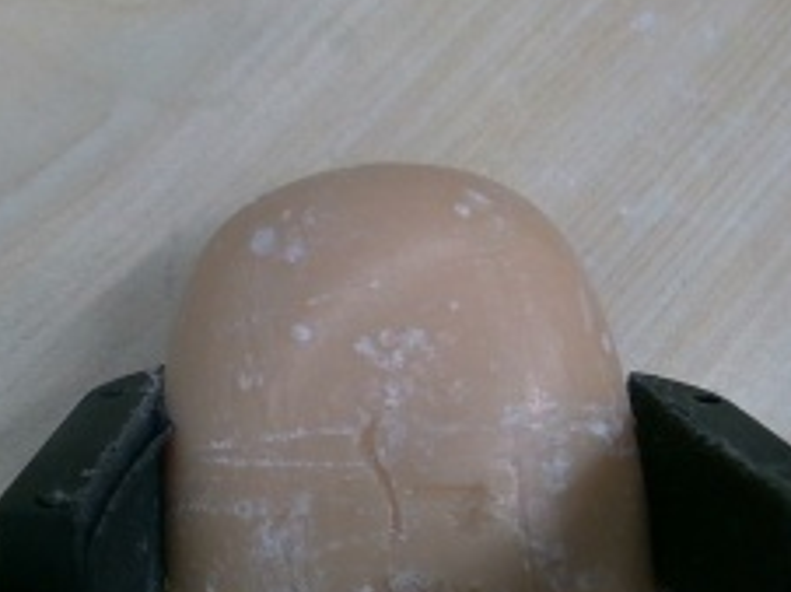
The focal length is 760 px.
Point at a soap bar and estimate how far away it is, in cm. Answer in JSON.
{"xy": [411, 579], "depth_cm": 7.7}
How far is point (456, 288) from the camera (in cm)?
8.4
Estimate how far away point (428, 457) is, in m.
0.079
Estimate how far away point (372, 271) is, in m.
0.084
